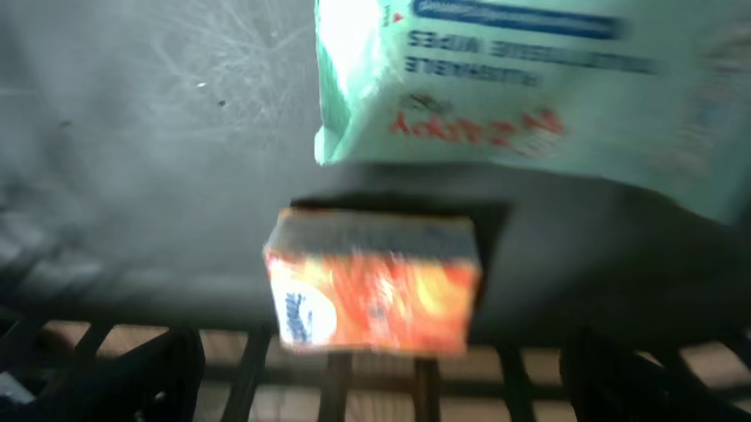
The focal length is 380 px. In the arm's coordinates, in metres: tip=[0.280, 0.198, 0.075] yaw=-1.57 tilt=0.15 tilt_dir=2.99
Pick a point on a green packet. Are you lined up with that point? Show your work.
Green packet: at (582, 87)
Spot straight below the gripper: (378, 243)
Gap right in the image ≈ 0.050 m
Gap up in the image ≈ 0.055 m
Image right, in the arm's axes = (cos(yaw), sin(yaw)) = (cos(-1.57), sin(-1.57)) = (0.001, -1.000)
Image up, in the arm's axes = (-sin(yaw), cos(yaw)) = (1.000, 0.001)
Move = gap right × image right + gap up × image up = 0.050 × (0.001, -1.000) + 0.055 × (1.000, 0.001) = (0.055, -0.050) m
Goal = tip + move = (0.280, 0.198) + (0.055, -0.050) = (0.335, 0.148) m
Length of the move = √(0.055² + (-0.050)²) = 0.074 m
Lined up (within 0.02 m)? 0.074 ≥ 0.02, so no
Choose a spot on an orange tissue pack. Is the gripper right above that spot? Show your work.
Orange tissue pack: at (373, 273)
Spot straight below the gripper: (378, 243)
Gap right in the image ≈ -0.001 m
Gap up in the image ≈ -0.008 m
Image right, in the arm's axes = (cos(yaw), sin(yaw)) = (cos(-1.57), sin(-1.57)) = (0.001, -1.000)
Image up, in the arm's axes = (-sin(yaw), cos(yaw)) = (1.000, 0.001)
Move = gap right × image right + gap up × image up = -0.001 × (0.001, -1.000) + (-0.008) × (1.000, 0.001) = (-0.008, 0.001) m
Goal = tip + move = (0.280, 0.198) + (-0.008, 0.001) = (0.272, 0.199) m
Length of the move = √((-0.008)² + 0.001²) = 0.008 m
Lined up (within 0.02 m)? 0.008 < 0.02, so yes
